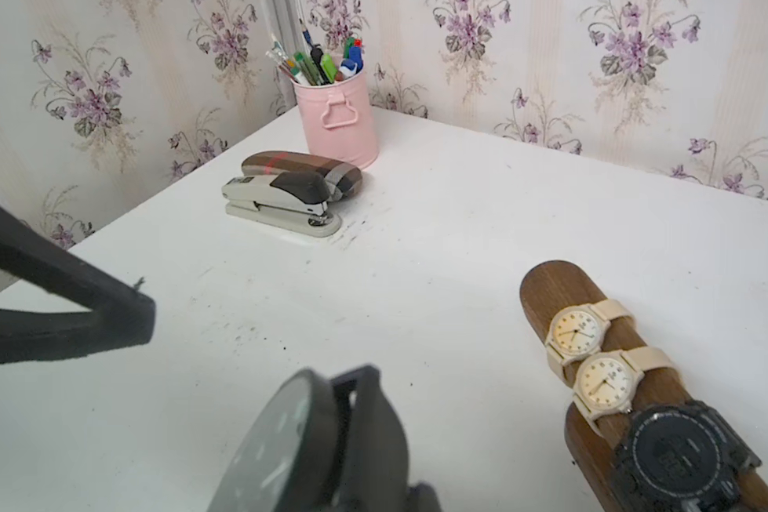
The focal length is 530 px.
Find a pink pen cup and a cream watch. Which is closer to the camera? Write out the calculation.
Pink pen cup: pixel (333, 108), depth ≈ 62.2 cm
Cream watch: pixel (605, 383), depth ≈ 30.1 cm
Depths: 30.1 < 62.2
Answer: cream watch
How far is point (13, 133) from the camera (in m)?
0.61
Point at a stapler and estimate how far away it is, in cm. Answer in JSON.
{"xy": [286, 200], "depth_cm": 58.3}
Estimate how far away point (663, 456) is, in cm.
25.9
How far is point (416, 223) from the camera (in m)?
0.58
